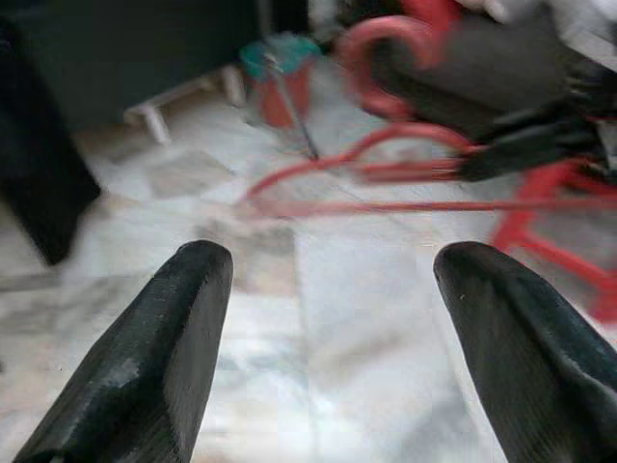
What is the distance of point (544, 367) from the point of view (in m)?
0.06

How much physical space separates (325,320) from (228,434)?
13.15 inches

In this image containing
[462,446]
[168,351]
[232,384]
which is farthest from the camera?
[232,384]

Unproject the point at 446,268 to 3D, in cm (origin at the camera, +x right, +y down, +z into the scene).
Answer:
(3.4, 1.0, 10.1)

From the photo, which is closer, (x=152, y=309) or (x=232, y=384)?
(x=152, y=309)

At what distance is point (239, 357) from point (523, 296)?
94.1 cm

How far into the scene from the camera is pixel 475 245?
0.09 meters

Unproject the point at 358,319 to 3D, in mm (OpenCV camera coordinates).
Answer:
(113, 222, 976)

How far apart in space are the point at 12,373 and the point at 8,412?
96 millimetres

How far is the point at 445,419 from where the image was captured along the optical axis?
81.3cm

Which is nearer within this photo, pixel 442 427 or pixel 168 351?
pixel 168 351

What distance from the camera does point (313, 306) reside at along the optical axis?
3.323 ft

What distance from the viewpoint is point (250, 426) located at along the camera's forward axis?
2.734 ft

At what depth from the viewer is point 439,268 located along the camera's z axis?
0.11 m

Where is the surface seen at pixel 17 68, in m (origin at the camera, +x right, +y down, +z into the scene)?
(-0.662, -0.363, 0.875)

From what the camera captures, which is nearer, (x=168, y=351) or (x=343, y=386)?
(x=168, y=351)

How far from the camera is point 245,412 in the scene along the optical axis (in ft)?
2.80

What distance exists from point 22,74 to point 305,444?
102.4 cm

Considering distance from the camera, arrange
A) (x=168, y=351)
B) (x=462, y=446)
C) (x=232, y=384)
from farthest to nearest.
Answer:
1. (x=232, y=384)
2. (x=462, y=446)
3. (x=168, y=351)

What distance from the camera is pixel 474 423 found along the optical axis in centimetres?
79.9

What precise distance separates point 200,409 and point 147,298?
0.03 metres

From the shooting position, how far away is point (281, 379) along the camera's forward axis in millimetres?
895

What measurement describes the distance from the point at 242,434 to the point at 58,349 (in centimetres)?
53.5
